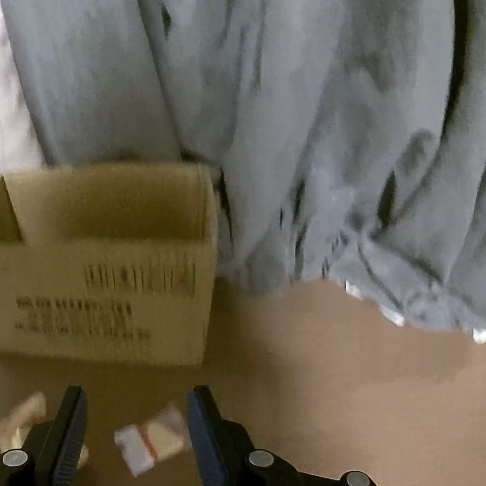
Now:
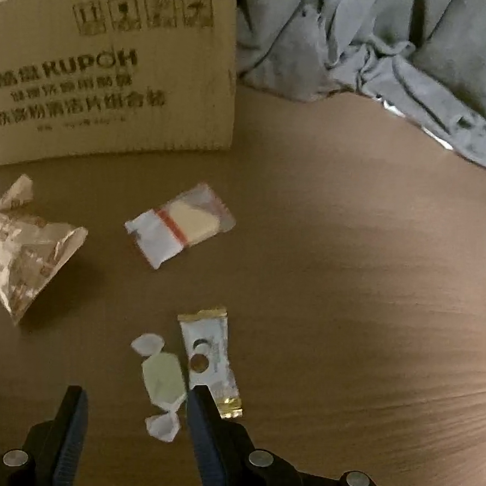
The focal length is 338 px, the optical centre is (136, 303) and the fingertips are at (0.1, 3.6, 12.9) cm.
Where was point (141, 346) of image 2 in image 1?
out of view
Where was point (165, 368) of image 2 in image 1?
out of view
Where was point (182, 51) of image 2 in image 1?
[167, 308]
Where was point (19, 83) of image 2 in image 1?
[35, 306]
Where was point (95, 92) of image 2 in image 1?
[96, 325]
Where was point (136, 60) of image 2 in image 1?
[130, 311]
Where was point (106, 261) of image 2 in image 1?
[99, 463]
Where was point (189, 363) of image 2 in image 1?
out of view
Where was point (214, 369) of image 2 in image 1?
out of view
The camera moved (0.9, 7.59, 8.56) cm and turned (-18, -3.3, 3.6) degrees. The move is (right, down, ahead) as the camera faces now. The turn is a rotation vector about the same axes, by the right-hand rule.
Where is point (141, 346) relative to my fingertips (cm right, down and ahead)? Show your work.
Same point in image 1: out of view, so can't triangulate
Depth ≈ 16.7 cm
Right of the camera = (x − centre x) × depth ÷ focal length = (141 − 136) × 16.7 ÷ 338 = 0.2 cm
Down from the camera = (y − centre y) × depth ÷ focal length = (346 − 303) × 16.7 ÷ 338 = 2.1 cm
Offset = (right, down, depth) − fingertips = (0.2, 2.1, 16.7) − (0.1, 3.6, 12.9) = (0.1, -1.5, 3.8) cm
Between the fingers? no
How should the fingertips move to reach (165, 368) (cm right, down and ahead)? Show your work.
Same point in image 1: out of view, so can't triangulate
Depth ≈ 16.0 cm
Right of the camera = (x − centre x) × depth ÷ focal length = (165 − 136) × 16.0 ÷ 338 = 1.4 cm
Down from the camera = (y − centre y) × depth ÷ focal length = (368 − 303) × 16.0 ÷ 338 = 3.1 cm
Offset = (right, down, depth) − fingertips = (1.4, 3.1, 16.0) − (0.1, 3.6, 12.9) = (1.3, -0.5, 3.1) cm
Between the fingers? no
